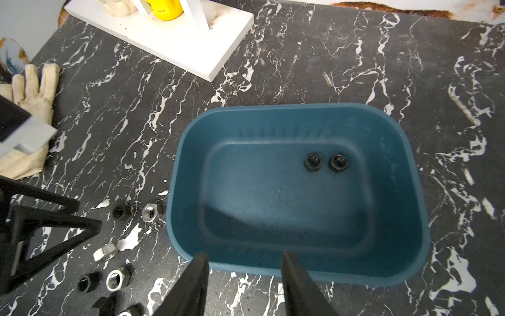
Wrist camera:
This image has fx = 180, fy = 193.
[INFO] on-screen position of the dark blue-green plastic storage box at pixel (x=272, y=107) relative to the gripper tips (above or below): Above.
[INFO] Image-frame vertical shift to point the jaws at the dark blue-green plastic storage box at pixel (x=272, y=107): Up.
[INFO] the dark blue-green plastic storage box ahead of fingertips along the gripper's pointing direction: 15.1 cm.
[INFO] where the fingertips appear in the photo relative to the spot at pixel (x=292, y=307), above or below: Above.
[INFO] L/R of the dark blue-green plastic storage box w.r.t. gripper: Right.
